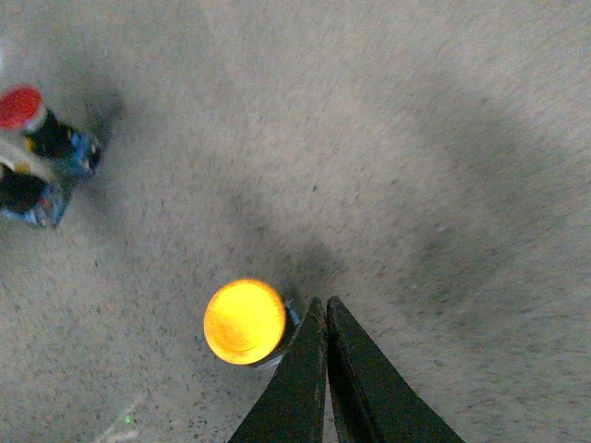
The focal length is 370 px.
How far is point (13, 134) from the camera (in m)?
0.280
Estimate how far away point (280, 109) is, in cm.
30.4
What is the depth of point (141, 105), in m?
0.332
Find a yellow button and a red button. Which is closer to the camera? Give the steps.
Yellow button: at (245, 314), depth ≈ 16.5 cm
Red button: at (21, 101), depth ≈ 26.6 cm
Comparison: 16.5 < 26.6
Closer: yellow button
